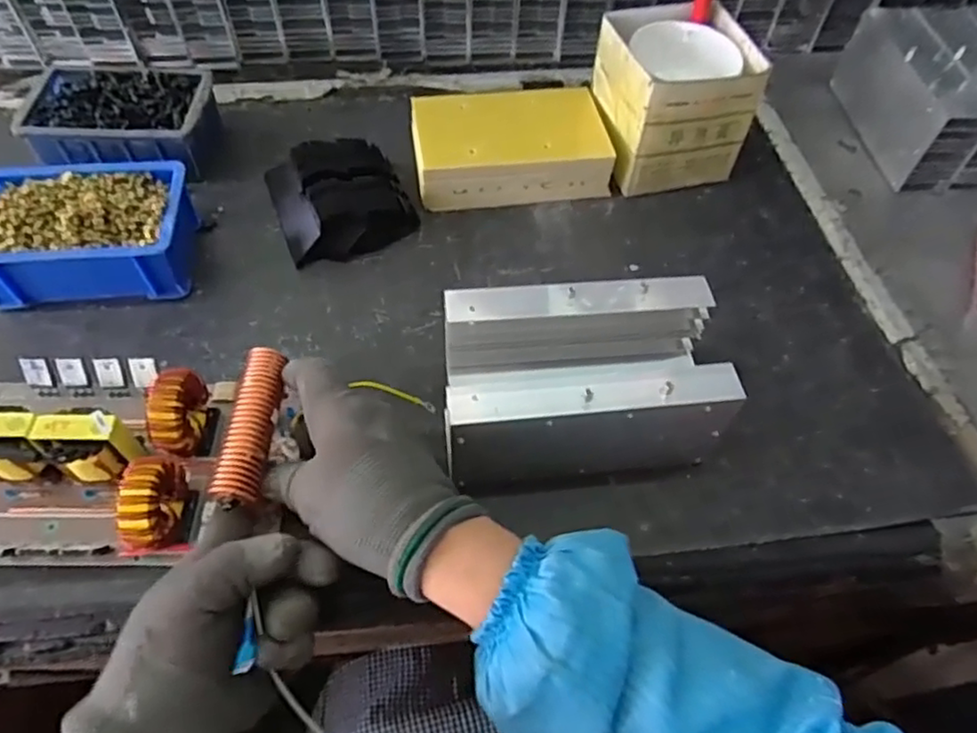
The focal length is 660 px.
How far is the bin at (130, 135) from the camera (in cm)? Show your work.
Opposite edges: (12, 120), (222, 126)
Real size ~ 18.6 cm
Size in pixels = sqrt((222 - 12)**2 + (126 - 120)**2) = 210 px
Distance = focal length * real size / size in pixels = 660 * 18.6 / 210 = 58.5 cm
